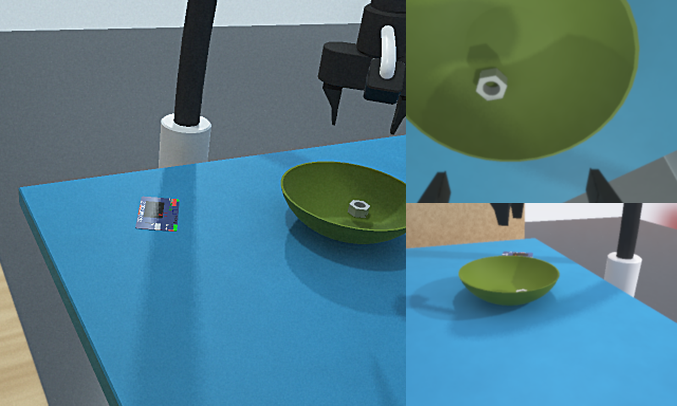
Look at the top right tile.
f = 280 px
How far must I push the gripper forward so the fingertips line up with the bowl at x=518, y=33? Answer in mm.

139mm along the approach axis.

